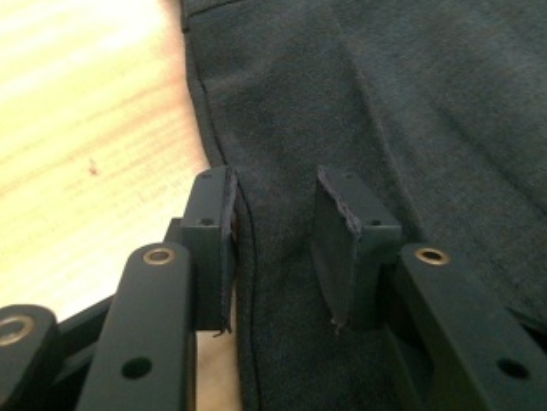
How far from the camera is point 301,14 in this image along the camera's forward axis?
0.454 feet

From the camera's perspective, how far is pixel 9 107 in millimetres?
126

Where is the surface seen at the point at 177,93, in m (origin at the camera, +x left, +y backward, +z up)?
(0.033, -0.129, 0.039)

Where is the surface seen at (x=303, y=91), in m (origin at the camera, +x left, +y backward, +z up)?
(-0.009, -0.124, 0.037)

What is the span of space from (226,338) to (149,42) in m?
0.110

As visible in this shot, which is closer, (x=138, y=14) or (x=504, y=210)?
(x=504, y=210)

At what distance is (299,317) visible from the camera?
0.094 m

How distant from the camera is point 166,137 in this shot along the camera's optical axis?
4.91 inches

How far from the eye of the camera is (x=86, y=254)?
0.110 m

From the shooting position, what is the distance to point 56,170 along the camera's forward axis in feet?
0.391

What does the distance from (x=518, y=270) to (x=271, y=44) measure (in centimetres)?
10.2

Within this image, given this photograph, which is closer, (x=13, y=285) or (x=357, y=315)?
(x=357, y=315)

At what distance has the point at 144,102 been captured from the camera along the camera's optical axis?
12.9 centimetres

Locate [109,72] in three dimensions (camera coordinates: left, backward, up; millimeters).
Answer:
(59, -133, 48)

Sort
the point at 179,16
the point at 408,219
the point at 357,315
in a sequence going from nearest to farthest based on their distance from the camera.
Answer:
the point at 357,315 → the point at 408,219 → the point at 179,16

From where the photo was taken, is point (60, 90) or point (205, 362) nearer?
point (205, 362)

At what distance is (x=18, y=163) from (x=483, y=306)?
0.134 meters

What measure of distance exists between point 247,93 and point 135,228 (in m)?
0.055

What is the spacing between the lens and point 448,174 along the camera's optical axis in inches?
4.40

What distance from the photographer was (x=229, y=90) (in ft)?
0.401

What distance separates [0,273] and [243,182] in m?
0.077

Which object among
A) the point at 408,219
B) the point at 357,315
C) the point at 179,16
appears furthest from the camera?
the point at 179,16
